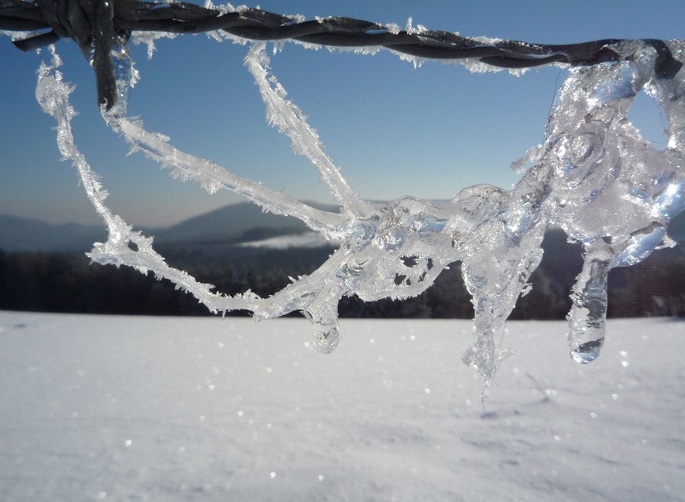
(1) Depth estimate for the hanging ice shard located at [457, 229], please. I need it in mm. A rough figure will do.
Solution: 87 millimetres
